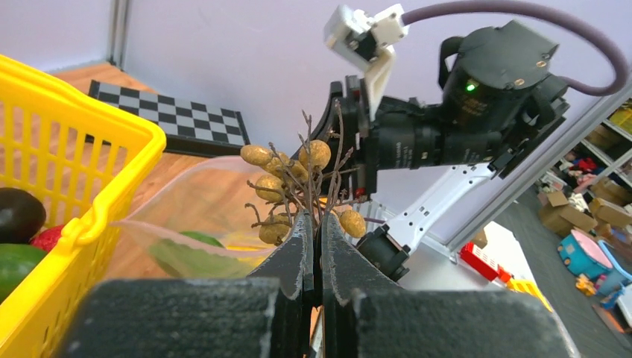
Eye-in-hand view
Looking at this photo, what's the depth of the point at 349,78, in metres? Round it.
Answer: 0.28m.
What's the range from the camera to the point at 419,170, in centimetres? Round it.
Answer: 81cm.
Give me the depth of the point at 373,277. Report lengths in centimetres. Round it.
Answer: 8cm.
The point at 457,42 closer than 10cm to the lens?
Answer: No.
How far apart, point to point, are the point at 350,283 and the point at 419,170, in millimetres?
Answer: 780mm.
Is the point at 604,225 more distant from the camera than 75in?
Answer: Yes.
